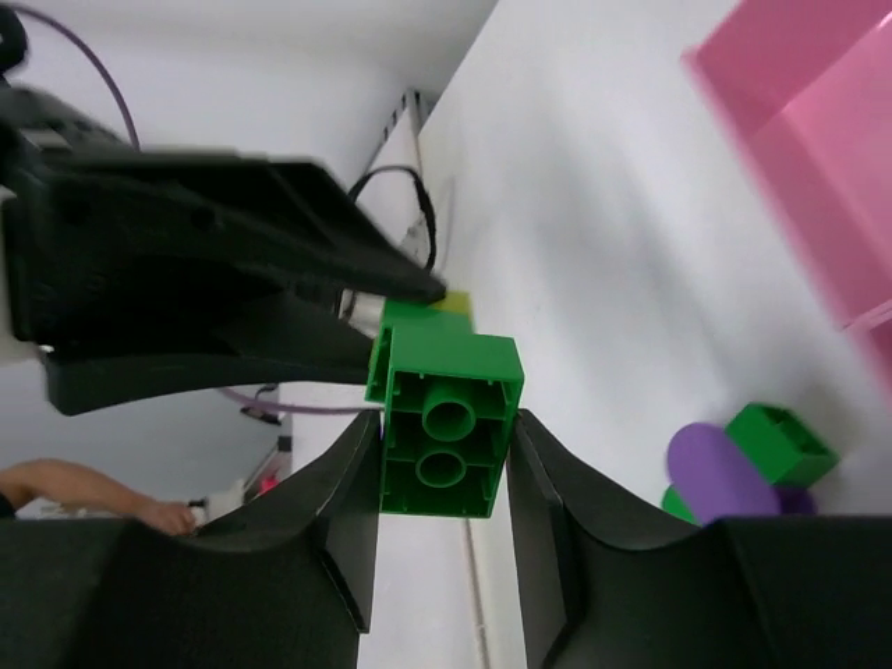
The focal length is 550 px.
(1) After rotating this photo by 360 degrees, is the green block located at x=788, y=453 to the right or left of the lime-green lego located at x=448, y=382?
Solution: right
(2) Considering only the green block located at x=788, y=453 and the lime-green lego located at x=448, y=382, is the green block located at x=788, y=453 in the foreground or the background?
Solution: the background
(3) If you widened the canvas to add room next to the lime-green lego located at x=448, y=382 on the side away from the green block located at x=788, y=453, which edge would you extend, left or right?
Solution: left
